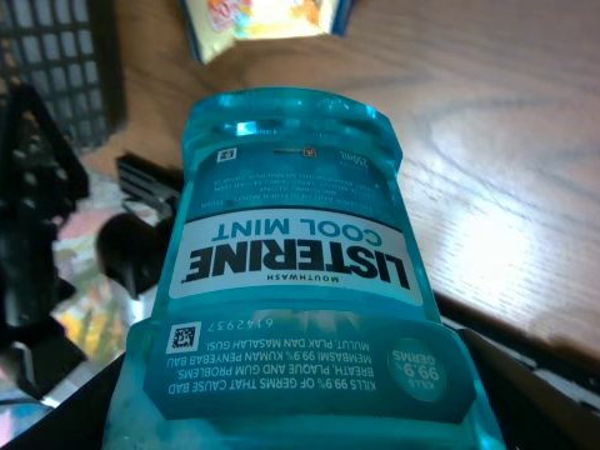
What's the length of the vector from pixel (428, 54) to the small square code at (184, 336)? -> 0.318 m
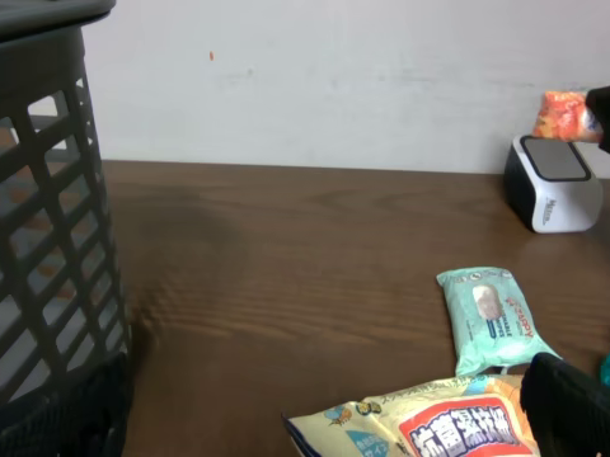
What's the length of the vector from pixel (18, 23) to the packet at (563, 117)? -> 0.453 m
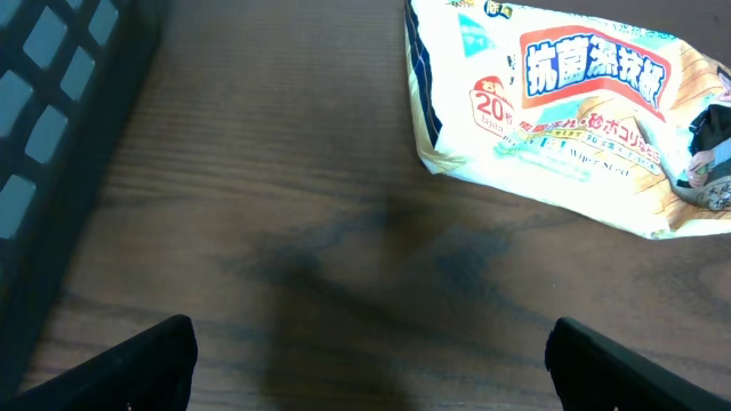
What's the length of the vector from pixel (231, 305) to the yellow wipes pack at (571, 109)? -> 0.192 m
